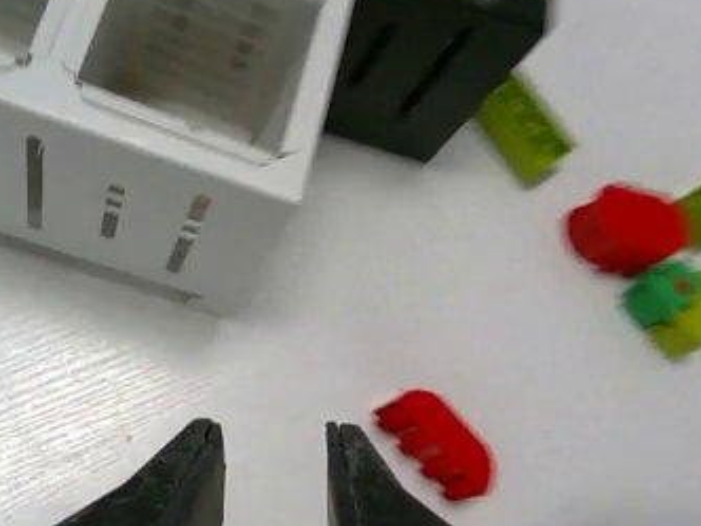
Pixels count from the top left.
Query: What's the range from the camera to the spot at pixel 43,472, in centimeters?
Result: 35.3 cm
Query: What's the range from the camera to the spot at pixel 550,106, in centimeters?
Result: 53.2 cm
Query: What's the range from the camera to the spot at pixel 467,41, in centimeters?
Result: 38.2 cm
